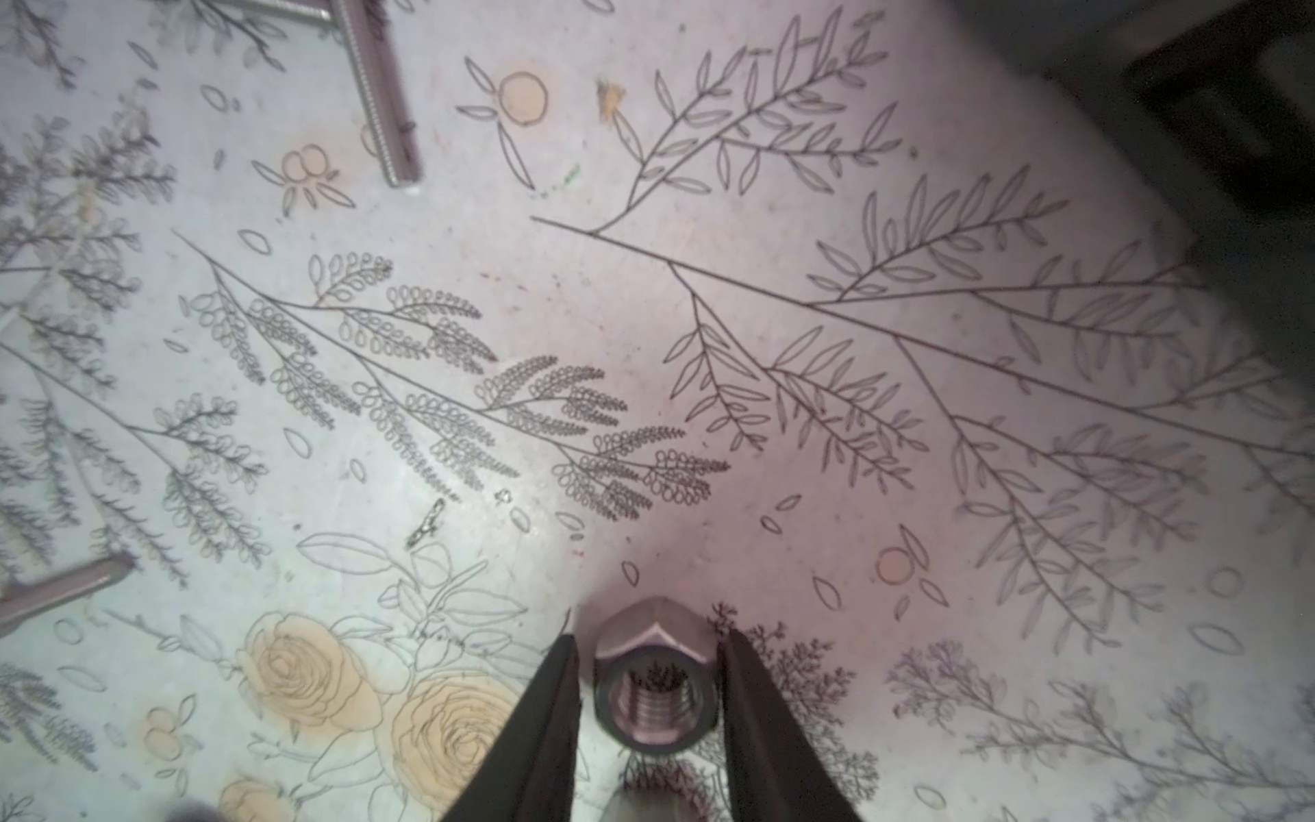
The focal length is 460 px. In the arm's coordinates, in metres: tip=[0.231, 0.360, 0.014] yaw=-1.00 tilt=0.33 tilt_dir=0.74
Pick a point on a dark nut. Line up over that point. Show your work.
Dark nut: pixel (655, 655)
Going straight down, the gripper lands at: (653, 653)
Offset right in the image ≈ 0.002 m
Offset up in the image ≈ 0.006 m
Image right, in the arm's axes = (cos(yaw), sin(yaw)) = (cos(-1.00), sin(-1.00)) = (0.540, -0.841)
Image up, in the arm's axes = (-sin(yaw), cos(yaw)) = (0.841, 0.540)
Move = offset right × image right + offset up × image up = 0.002 × (0.540, -0.841) + 0.006 × (0.841, 0.540) = (0.006, 0.002) m
New position = tip + move = (0.231, 0.360) + (0.006, 0.002) = (0.237, 0.362) m
Distance to move = √(0.006² + 0.002²) = 0.006 m
Lined up already (within 0.02 m)? 0.006 < 0.02, so yes
